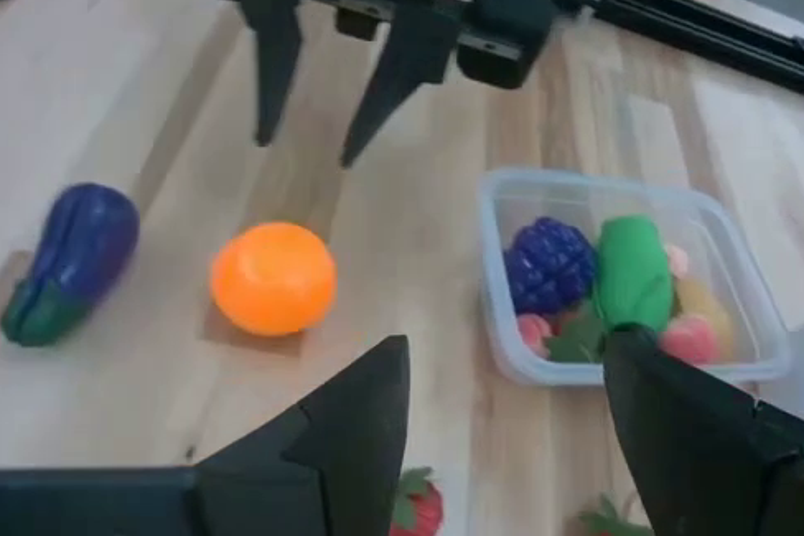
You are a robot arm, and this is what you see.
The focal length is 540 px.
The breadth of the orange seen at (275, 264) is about 52 mm.
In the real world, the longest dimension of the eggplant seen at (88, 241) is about 70 mm.
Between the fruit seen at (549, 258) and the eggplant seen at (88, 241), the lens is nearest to the eggplant.
